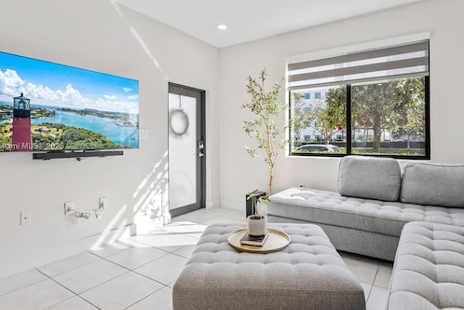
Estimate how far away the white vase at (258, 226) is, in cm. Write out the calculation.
Opposite edges: (256, 214), (256, 236)
Real size: about 14.9 cm
Size in the image = 236 - 214 = 22 px
Focal length: about 290 px
Depth = focal length * real size / size in the image = 290 * 14.9 / 22 = 196.4 cm
